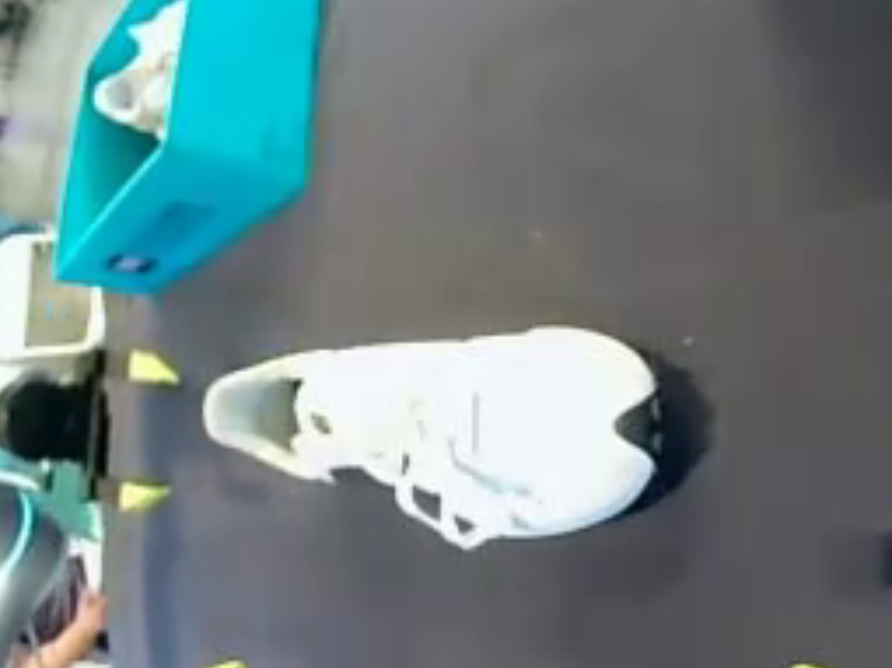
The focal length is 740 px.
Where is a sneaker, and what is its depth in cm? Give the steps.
Position in the image: (442, 424)
Edge pixels: (426, 342), (446, 540)
Size in pixels = √((446 − 426)² + (540 − 342)²) = 199 px
Real size ≈ 10.1 cm
Depth = focal length × real size ÷ size in pixels = 740 × 10.1 ÷ 199 = 37.6 cm
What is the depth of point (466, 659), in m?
0.445
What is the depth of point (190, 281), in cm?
75.1
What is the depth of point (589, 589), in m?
0.387
